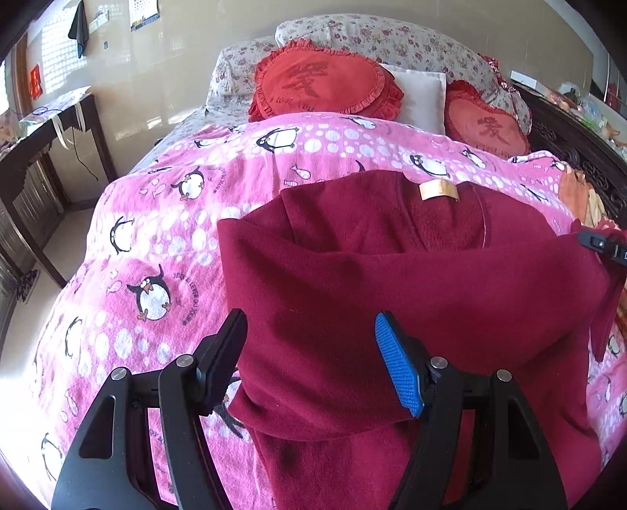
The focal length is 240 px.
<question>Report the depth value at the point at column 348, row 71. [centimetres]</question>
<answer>Approximately 48.3 cm.</answer>
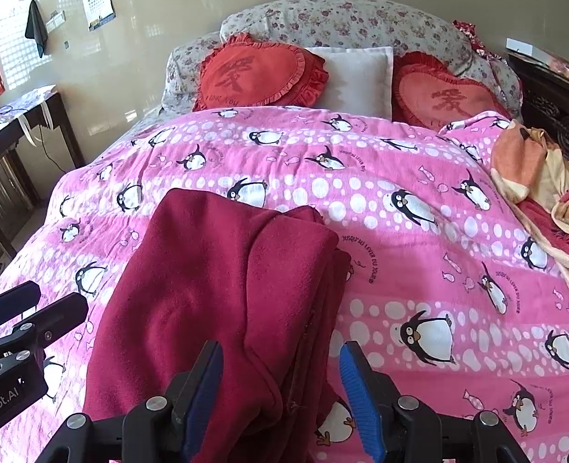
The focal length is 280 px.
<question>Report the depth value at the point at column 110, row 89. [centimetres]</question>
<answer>Approximately 122.9 cm.</answer>
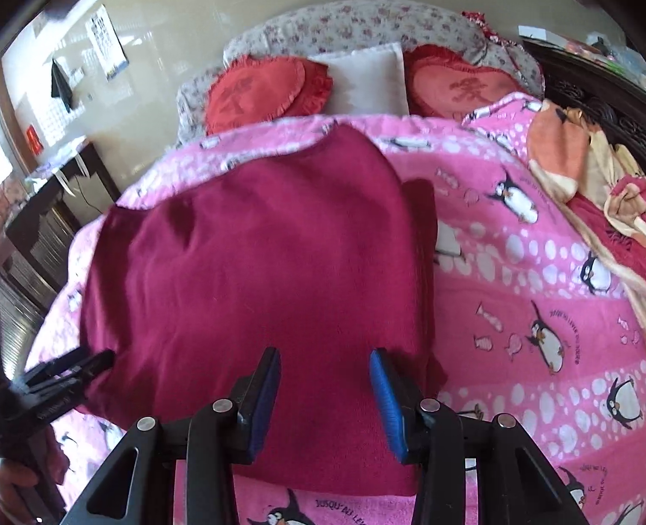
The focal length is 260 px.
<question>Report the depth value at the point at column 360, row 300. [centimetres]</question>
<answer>Approximately 14.2 cm.</answer>
